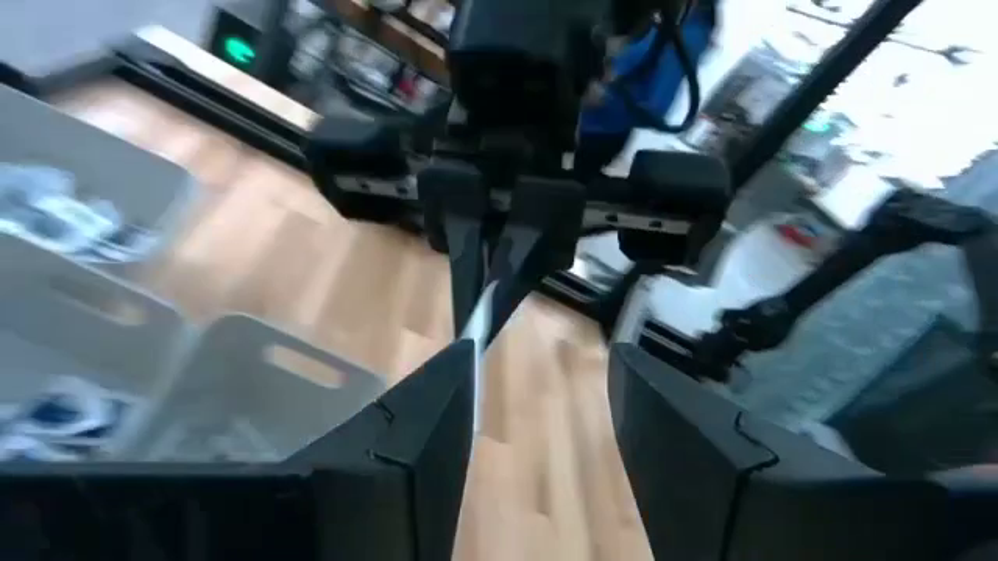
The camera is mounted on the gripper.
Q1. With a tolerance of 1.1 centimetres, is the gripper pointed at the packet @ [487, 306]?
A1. no

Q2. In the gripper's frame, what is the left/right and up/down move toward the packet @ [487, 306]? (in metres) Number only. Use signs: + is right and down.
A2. (-0.016, 0.020)

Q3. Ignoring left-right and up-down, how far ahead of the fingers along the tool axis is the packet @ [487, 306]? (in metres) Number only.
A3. 0.086

